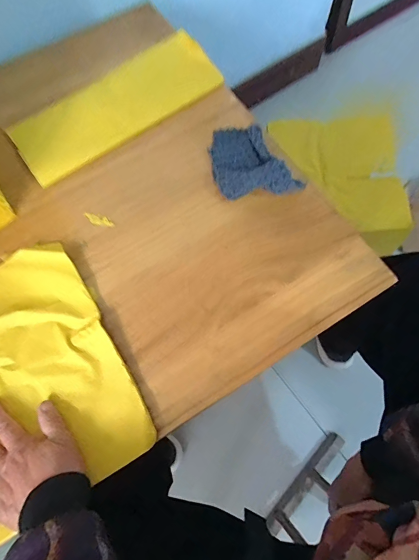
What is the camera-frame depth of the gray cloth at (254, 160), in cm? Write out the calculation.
Edges: (215, 182), (304, 182)
Physical span across the view ≈ 12.2 cm
Apparent span = 304 - 215 = 89 px
Focal length ≈ 340 px
Distance = focal length × physical span / apparent span = 340 × 12.2 / 89 = 46.6 cm
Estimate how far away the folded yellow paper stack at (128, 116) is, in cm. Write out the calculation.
Edges: (24, 160), (207, 55)
Physical span across the view ≈ 32.4 cm
Apparent span = √((207 - 24)² + (160 - 55)²) = 211 px
Distance = focal length × physical span / apparent span = 340 × 32.4 / 211 = 52.2 cm
